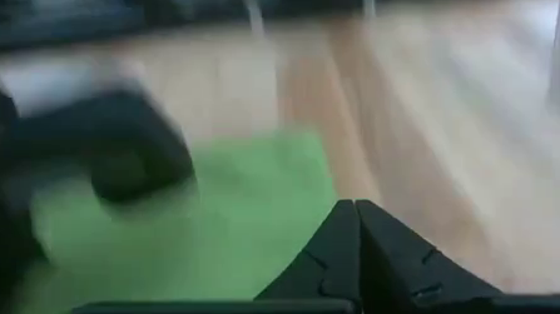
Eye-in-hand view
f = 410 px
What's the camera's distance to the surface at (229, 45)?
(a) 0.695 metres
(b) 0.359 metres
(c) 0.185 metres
b
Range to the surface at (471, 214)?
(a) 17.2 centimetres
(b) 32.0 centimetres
a
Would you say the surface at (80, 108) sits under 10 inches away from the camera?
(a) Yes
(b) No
a
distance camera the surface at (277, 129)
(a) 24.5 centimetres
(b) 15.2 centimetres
a
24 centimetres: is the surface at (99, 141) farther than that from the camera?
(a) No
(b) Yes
a
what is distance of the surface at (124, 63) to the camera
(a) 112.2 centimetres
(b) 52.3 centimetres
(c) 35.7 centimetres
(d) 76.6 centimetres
c
